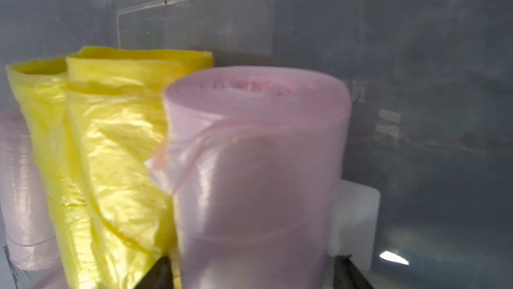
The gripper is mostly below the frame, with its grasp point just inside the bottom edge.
[request] Say whether the yellow roll near x=36, y=77 is less than 230 millimeters from the pincer tips.
[A] No [B] Yes
[reply] B
[request] How far ahead of your fingertips is the pink roll near x=31, y=237, counting only the way the gripper faces?
[A] 88 millimeters [B] 58 millimeters
[reply] A
[request] What lateral offset separates the pink roll near x=31, y=237 from the gripper's fingertips?
[A] right by 175 millimeters [B] left by 175 millimeters
[reply] B
